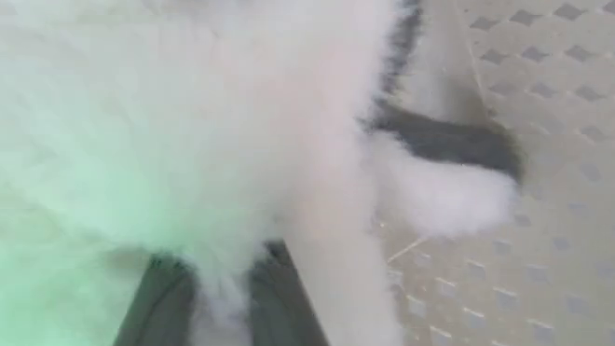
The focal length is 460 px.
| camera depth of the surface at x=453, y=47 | 7.2 inches |
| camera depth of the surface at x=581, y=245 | 6.0 inches |
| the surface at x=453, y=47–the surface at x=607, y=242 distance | 3.2 inches |
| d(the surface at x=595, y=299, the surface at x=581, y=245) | 0.7 inches |
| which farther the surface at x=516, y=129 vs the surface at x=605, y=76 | the surface at x=516, y=129 |
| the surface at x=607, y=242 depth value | 5.8 inches |
